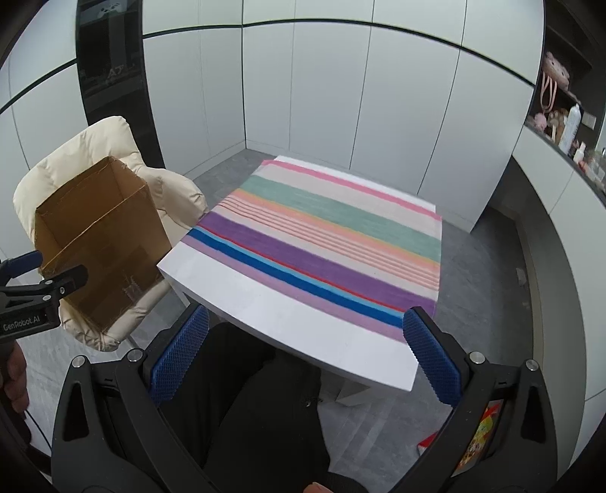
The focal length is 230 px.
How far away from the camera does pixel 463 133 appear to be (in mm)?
926

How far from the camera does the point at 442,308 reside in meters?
0.894

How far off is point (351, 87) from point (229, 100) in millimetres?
863

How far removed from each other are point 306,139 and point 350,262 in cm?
124.5

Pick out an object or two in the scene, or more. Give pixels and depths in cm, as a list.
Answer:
- striped table [287, 303]: 40.1 cm

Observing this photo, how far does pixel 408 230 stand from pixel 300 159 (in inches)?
48.77

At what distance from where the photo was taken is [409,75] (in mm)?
889

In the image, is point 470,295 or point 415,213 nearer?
point 415,213

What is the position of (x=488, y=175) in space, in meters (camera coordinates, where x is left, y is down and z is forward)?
(-1.034, -0.355, 0.972)

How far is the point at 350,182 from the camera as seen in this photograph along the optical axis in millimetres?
678

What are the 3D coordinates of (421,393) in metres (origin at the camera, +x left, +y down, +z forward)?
(-0.445, 0.583, 0.657)

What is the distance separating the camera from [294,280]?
17.16 inches

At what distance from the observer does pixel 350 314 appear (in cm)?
39.0

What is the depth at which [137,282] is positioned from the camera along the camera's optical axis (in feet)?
1.329

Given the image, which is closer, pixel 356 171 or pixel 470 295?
pixel 470 295

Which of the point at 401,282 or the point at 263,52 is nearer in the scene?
the point at 401,282

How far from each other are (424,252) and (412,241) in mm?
42

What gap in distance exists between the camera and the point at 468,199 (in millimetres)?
1132
